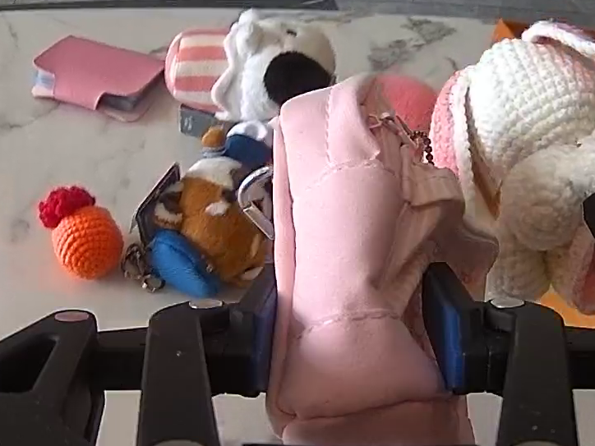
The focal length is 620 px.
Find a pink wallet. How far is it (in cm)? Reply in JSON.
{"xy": [80, 71], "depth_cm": 43.2}
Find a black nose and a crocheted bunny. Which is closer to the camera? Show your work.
Black nose: pixel (290, 75), depth ≈ 36.2 cm
Crocheted bunny: pixel (523, 126), depth ≈ 20.4 cm
Depths: 20.4 < 36.2
Answer: crocheted bunny
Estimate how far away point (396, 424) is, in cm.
10.7
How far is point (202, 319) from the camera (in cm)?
9.9
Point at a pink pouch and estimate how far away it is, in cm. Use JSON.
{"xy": [363, 215], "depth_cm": 12.3}
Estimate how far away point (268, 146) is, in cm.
36.6
